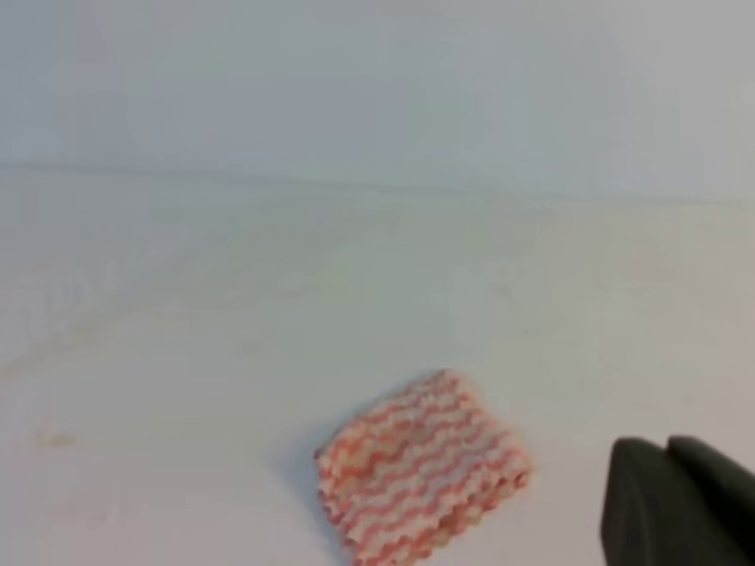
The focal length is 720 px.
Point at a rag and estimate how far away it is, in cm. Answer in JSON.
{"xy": [419, 480], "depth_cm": 38.5}
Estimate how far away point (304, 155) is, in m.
0.594
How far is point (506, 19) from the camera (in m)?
0.483
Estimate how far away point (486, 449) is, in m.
0.389
